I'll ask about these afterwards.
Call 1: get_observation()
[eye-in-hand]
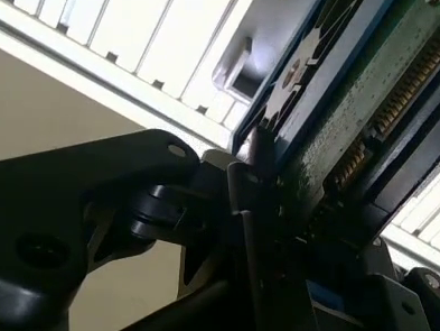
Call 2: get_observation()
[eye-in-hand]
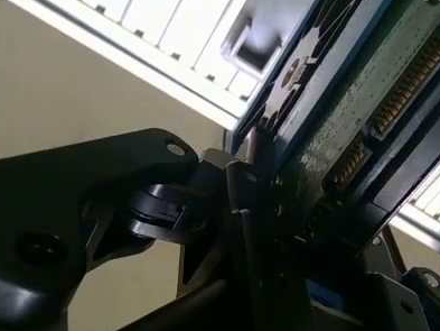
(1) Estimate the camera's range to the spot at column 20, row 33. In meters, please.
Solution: 1.326 meters
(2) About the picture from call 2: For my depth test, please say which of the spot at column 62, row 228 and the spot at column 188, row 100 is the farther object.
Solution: The spot at column 188, row 100
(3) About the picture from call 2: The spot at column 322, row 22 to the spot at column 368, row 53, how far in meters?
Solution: 0.051 meters
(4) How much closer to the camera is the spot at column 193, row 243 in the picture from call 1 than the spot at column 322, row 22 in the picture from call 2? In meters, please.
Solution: 0.049 meters
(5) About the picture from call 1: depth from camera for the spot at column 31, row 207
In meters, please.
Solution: 0.079 meters
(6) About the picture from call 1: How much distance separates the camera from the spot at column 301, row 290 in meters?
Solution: 0.085 meters
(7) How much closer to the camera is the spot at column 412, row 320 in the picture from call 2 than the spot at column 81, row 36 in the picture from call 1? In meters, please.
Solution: 0.273 meters
